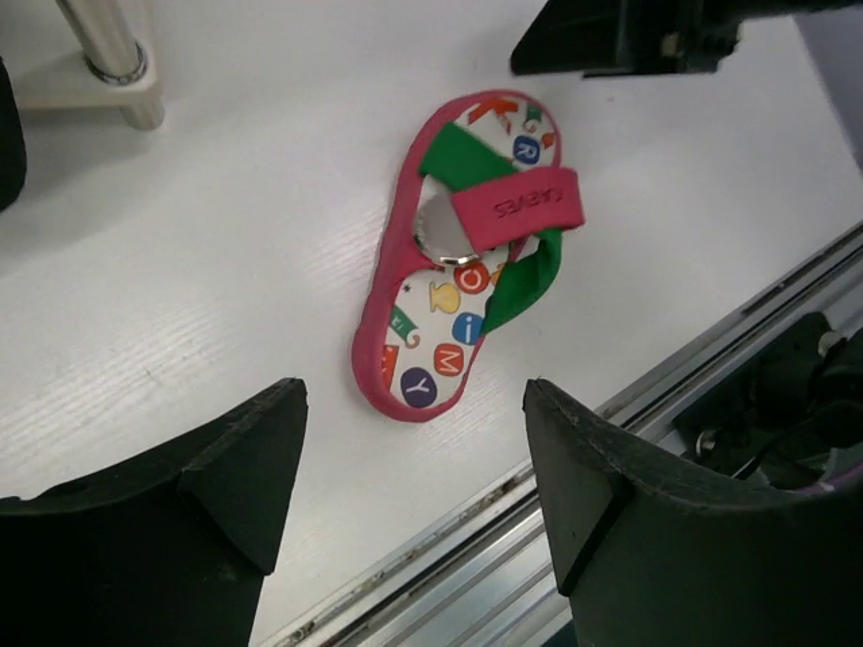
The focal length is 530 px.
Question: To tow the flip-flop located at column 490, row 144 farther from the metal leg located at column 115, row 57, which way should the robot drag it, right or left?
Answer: right

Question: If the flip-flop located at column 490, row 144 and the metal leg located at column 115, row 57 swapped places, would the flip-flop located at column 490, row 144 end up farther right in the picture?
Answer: no

